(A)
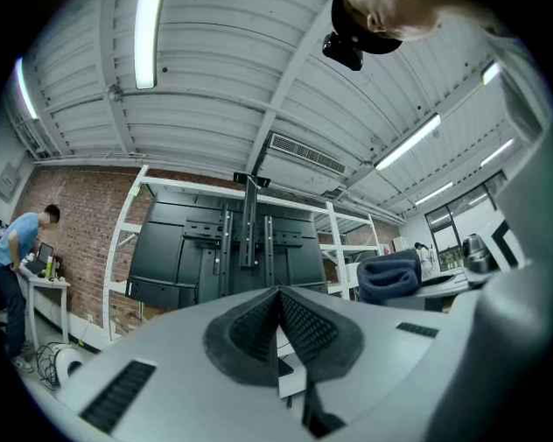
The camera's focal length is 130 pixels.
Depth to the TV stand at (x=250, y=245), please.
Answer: 0.66 m
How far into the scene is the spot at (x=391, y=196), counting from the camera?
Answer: 2.88 m
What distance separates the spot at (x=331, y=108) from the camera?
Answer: 1.28 m
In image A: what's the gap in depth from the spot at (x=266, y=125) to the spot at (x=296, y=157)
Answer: 0.33 m
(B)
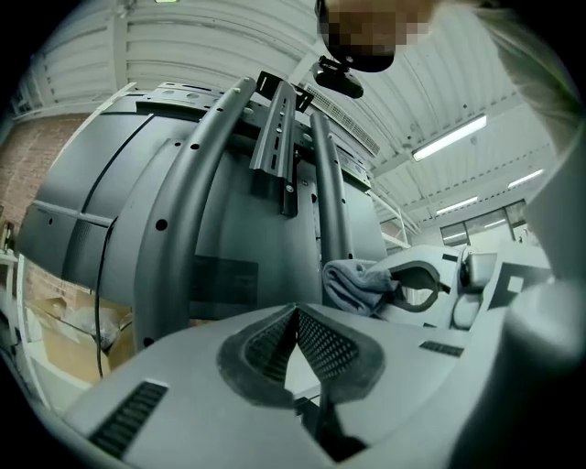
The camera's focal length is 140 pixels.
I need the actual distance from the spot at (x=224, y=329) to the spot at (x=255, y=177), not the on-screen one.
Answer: 0.25 m
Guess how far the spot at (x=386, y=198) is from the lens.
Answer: 2.27 m
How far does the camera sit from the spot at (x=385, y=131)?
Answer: 1.39 m
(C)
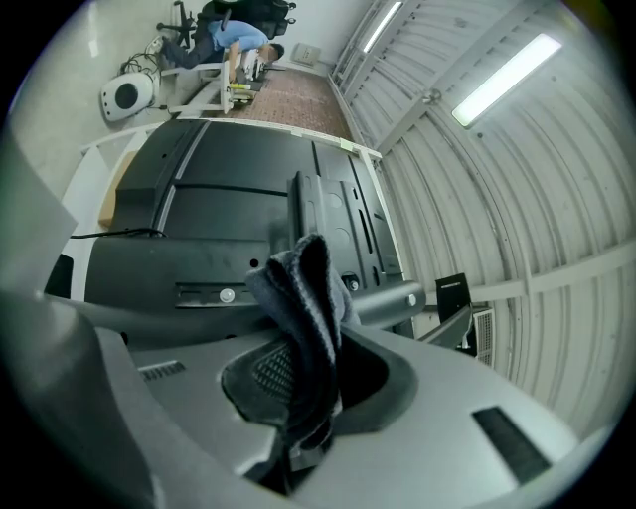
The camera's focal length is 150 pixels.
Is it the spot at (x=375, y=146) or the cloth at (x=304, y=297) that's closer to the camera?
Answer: the cloth at (x=304, y=297)
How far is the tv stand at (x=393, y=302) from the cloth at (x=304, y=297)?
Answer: 0.12 m
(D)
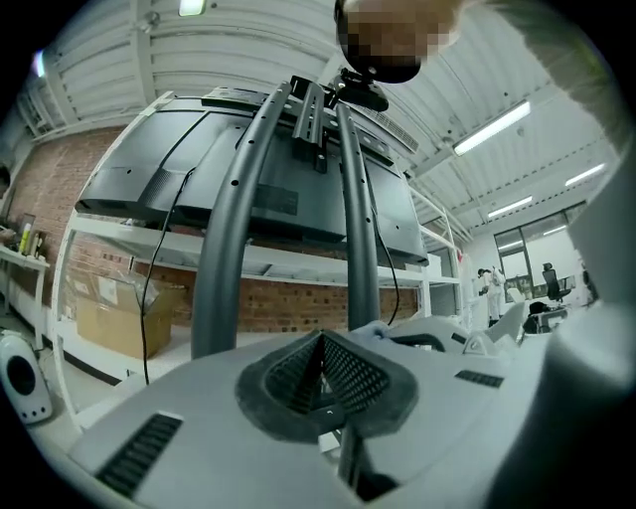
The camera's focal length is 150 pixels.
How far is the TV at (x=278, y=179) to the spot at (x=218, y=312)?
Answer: 0.27 m
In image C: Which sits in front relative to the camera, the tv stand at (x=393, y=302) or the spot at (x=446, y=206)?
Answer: the tv stand at (x=393, y=302)
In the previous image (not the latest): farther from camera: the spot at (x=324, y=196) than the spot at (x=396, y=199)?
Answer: no
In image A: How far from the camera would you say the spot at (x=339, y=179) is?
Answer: 2.16 m
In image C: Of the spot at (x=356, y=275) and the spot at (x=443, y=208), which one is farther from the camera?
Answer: the spot at (x=443, y=208)
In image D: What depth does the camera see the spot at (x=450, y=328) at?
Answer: 0.12 m
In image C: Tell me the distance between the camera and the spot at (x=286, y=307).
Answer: 0.08 m
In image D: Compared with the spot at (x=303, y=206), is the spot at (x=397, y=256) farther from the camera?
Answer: yes
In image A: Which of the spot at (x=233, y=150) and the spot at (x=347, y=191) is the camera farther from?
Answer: the spot at (x=347, y=191)
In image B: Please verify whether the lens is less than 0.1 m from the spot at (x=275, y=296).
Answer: no
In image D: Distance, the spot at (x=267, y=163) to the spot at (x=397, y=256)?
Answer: 0.42 m
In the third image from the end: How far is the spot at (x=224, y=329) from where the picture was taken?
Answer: 0.07 m
